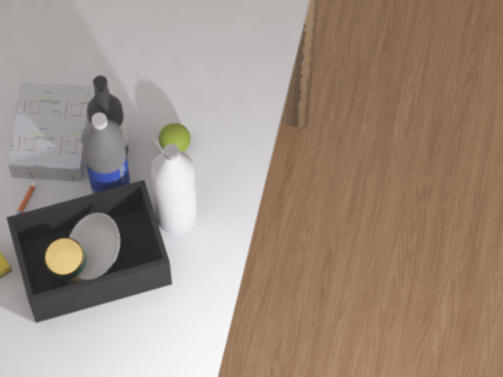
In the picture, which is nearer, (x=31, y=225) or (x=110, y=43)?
(x=31, y=225)

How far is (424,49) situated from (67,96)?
138.7 centimetres

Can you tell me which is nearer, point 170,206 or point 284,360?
point 170,206

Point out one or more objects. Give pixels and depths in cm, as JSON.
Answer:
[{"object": "marker", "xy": [27, 198], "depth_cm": 321.5}, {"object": "bowl", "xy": [97, 243], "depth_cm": 311.5}]

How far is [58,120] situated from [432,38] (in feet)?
4.800

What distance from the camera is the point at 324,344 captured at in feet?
12.745

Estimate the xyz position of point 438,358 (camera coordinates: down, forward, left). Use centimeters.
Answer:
(44.9, 387.0, -49.2)

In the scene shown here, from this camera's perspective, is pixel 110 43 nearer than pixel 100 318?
No

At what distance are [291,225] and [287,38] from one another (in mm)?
767

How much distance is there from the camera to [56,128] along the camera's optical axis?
323.7 cm

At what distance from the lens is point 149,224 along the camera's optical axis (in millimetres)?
3157

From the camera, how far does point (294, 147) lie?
4.146 m

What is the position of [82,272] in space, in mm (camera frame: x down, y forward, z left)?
(178, 3096, 357)

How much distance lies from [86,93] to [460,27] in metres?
1.467

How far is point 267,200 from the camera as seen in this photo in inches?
160.28

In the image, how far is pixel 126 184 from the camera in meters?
3.177

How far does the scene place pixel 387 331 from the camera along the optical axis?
3.903m

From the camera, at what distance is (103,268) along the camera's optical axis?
3.082 meters
